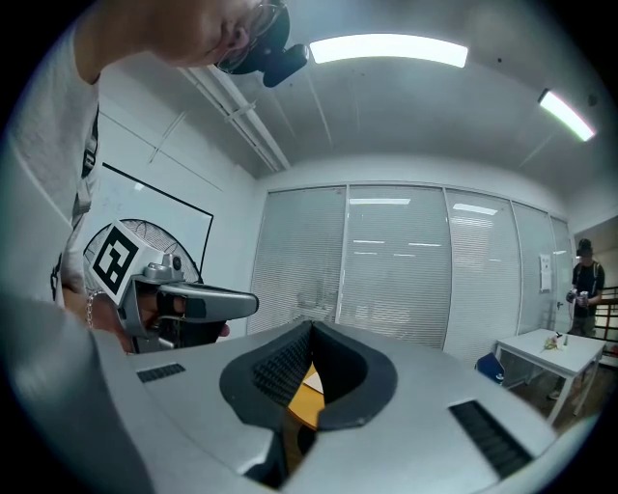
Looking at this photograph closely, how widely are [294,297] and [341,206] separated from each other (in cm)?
121.3

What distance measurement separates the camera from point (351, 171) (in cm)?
175.8

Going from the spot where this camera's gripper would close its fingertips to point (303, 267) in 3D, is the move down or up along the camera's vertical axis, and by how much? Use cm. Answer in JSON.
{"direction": "down", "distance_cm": 19.8}

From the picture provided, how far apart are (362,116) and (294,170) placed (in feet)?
4.52

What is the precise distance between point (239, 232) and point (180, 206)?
955mm

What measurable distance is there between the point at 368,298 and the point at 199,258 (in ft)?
5.66

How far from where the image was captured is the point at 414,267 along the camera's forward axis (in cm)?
128.7

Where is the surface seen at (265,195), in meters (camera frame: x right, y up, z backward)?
(-0.715, 0.791, -2.129)

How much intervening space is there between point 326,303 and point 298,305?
332mm

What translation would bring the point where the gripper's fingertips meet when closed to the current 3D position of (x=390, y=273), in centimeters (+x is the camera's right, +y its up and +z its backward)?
(81.0, -22.2, -125.3)

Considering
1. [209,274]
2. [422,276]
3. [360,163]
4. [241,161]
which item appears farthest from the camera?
[241,161]

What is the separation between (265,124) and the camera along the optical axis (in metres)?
2.00

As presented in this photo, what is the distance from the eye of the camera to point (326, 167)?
1.89m

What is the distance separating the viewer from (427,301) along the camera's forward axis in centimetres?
116.4

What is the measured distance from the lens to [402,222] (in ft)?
4.70

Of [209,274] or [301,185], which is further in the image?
[301,185]

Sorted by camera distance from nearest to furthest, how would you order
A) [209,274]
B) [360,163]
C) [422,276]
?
1. [422,276]
2. [209,274]
3. [360,163]

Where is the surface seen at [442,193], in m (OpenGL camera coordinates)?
(1.558, 0.630, -1.326)

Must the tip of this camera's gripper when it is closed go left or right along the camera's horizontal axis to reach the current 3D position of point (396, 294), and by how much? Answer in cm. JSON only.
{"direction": "right", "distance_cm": 85.1}

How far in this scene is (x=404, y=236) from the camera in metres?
1.39

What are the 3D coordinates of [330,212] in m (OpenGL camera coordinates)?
(0.235, 0.409, -1.733)

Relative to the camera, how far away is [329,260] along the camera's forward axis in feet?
5.28

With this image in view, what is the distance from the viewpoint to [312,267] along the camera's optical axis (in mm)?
1658

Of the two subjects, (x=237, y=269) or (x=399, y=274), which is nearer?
(x=399, y=274)

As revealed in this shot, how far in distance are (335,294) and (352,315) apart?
11.23 inches

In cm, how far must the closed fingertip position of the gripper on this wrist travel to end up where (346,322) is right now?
152.0
